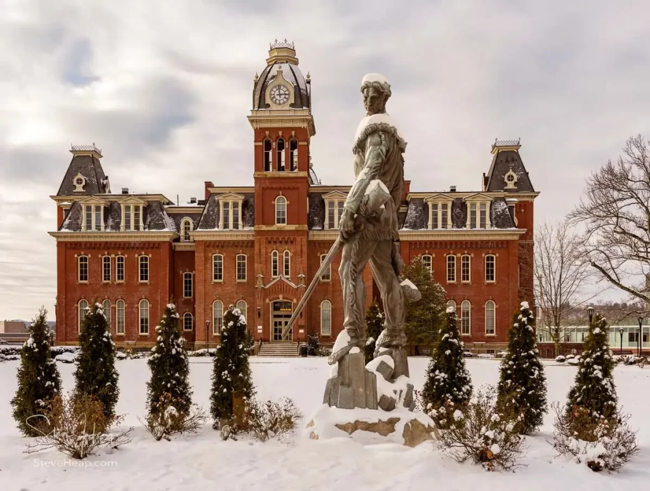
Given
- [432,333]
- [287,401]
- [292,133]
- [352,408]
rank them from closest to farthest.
[352,408]
[287,401]
[432,333]
[292,133]

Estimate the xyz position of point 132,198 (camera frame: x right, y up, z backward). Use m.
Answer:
(-13.68, 3.33, -37.81)

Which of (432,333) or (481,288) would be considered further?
(481,288)

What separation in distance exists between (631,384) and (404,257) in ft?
59.5

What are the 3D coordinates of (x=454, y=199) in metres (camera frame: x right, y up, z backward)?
(9.08, 3.24, -37.25)

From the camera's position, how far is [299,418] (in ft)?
30.8

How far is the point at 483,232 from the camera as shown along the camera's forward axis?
1422 inches

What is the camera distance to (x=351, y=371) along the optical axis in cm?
742

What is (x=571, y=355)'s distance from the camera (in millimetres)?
31203

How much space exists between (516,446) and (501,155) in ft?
126

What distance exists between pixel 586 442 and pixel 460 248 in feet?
101

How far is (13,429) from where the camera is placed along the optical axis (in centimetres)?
1105

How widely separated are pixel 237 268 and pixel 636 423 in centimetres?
2853

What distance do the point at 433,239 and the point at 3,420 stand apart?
28.7 m

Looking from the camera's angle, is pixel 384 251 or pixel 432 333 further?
pixel 432 333

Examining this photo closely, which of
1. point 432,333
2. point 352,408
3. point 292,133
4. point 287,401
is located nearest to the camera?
point 352,408

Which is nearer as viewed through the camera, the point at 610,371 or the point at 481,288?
the point at 610,371

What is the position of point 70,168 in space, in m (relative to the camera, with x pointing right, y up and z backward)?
(-20.24, 6.11, -42.41)

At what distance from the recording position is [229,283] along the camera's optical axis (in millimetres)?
37188

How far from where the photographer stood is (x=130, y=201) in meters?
37.9

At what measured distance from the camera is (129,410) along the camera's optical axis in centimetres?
1446

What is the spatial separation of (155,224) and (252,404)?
31654 mm

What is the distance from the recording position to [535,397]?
9.85m
